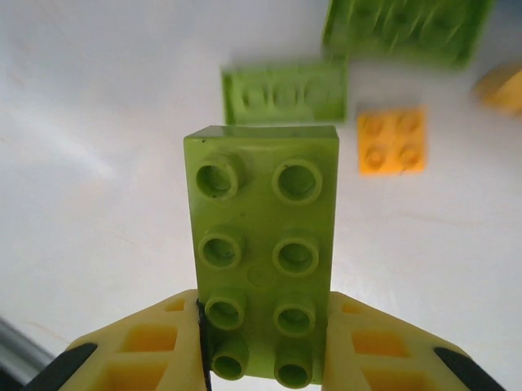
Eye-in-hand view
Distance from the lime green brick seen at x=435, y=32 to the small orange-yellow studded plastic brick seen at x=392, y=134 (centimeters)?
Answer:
My estimate is 4.6 cm.
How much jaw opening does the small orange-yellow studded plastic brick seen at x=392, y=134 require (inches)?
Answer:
Probably around 1.2 in.
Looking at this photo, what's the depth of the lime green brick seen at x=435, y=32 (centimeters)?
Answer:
Close to 13.4 cm.
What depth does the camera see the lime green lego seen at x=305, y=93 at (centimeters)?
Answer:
About 15.9 cm.
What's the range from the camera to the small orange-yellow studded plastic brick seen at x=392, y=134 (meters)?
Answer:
Roughly 0.157 m.
